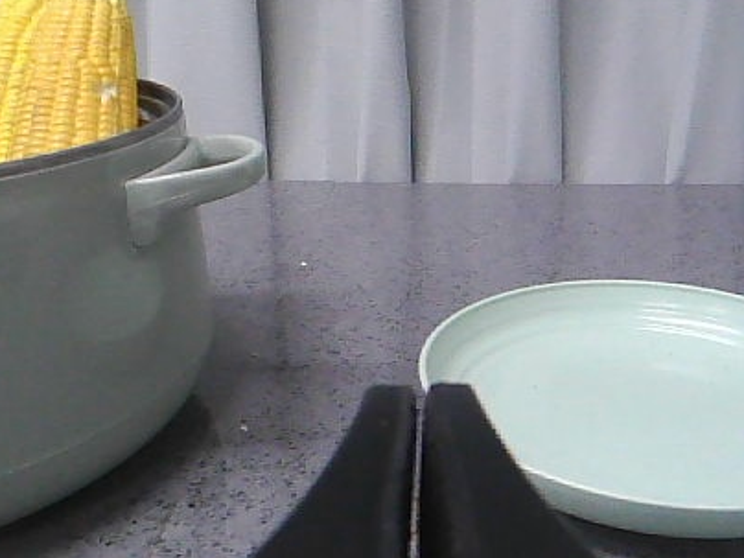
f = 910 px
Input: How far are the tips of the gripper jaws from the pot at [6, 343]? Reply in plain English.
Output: Roughly 21 cm.
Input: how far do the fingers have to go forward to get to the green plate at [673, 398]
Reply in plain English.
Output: 25 cm.
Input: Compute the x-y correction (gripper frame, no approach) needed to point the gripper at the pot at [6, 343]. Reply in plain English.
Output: It's 13 cm left and 7 cm down.
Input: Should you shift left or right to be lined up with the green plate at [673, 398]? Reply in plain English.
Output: Should be right.
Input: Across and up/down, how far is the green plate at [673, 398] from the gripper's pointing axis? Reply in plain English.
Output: It's 11 cm right and 15 cm down.
